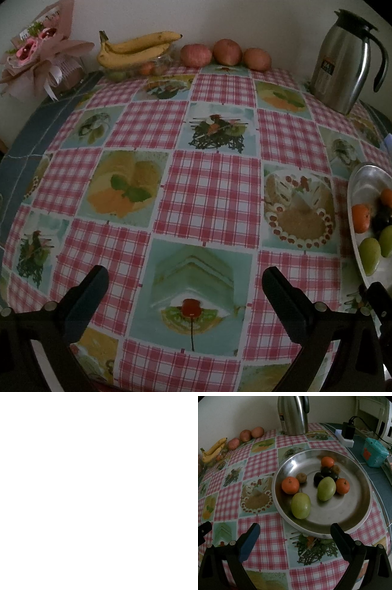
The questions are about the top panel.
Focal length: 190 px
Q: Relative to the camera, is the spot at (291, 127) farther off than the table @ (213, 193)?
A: yes
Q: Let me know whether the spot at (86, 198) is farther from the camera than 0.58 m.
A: no
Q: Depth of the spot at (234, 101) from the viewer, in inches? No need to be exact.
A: Estimated at 12 in.
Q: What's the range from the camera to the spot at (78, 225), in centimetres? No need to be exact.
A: I'd say 22 cm.
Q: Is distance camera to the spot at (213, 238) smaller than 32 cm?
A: yes
